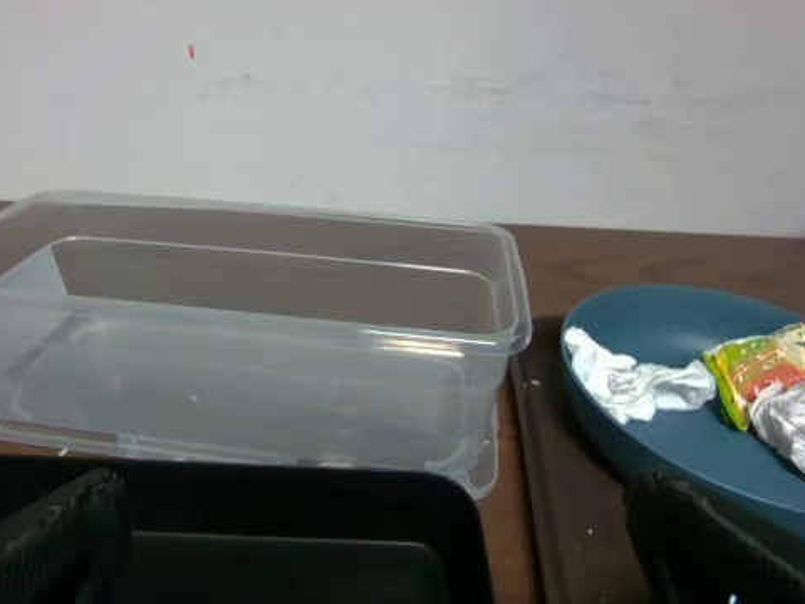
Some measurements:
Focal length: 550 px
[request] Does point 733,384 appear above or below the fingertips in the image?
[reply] Above
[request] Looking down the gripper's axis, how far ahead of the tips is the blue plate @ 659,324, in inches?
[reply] Approximately 11.0 in
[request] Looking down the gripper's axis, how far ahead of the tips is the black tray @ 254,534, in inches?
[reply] Approximately 4.6 in
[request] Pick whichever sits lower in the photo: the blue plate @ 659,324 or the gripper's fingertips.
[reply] The gripper's fingertips
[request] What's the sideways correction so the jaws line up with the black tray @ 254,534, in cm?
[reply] 5.9 cm to the left
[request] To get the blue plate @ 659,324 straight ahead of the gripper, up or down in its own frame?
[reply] Down
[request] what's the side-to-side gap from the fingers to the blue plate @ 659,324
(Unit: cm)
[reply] 20.9 cm to the right
